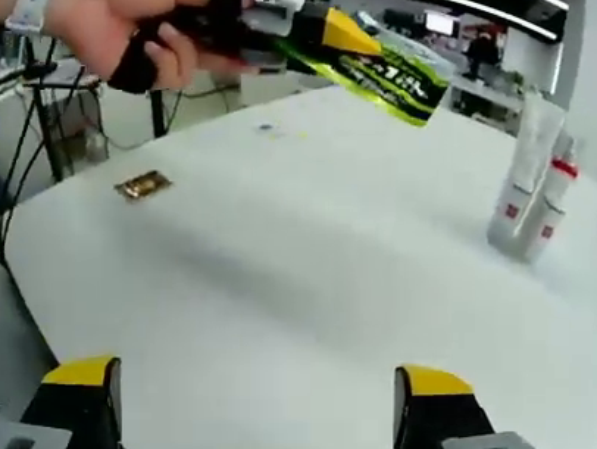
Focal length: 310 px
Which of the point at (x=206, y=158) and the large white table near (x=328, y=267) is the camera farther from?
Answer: the point at (x=206, y=158)
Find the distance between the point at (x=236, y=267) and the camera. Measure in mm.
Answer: 264 millimeters
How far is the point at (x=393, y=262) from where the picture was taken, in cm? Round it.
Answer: 29 centimeters
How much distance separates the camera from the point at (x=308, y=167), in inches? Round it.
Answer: 17 inches
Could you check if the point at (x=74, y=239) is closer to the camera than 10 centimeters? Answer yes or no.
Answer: no
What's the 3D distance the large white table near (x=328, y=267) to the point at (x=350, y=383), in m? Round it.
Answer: 0.11 meters
